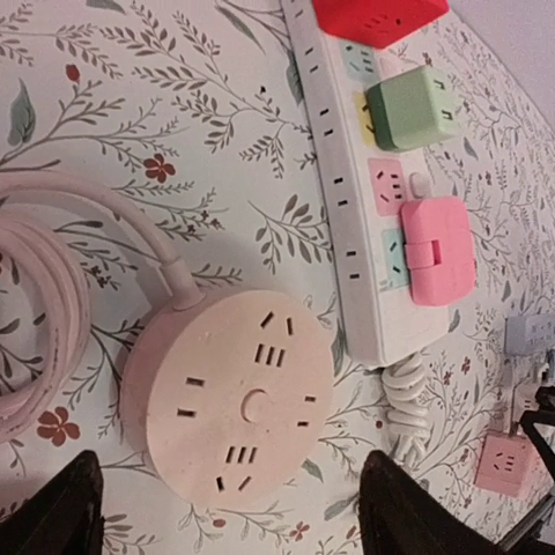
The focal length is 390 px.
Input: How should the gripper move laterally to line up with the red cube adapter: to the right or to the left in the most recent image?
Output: right
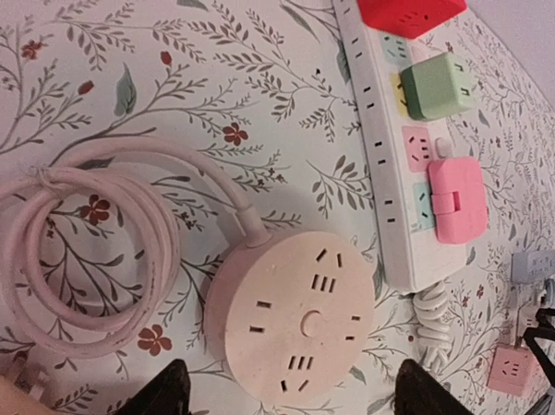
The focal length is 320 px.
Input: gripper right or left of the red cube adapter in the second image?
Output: left
